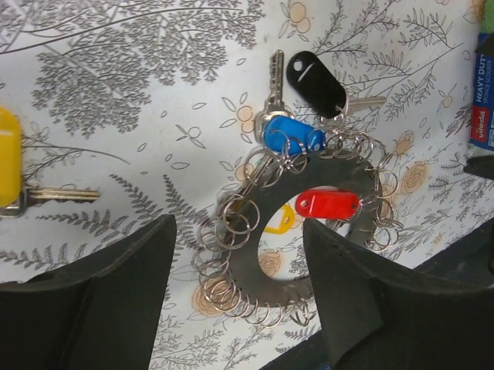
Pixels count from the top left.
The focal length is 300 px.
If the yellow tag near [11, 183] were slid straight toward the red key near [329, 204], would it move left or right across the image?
Right.
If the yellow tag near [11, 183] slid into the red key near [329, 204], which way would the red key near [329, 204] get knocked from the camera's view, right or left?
Right.
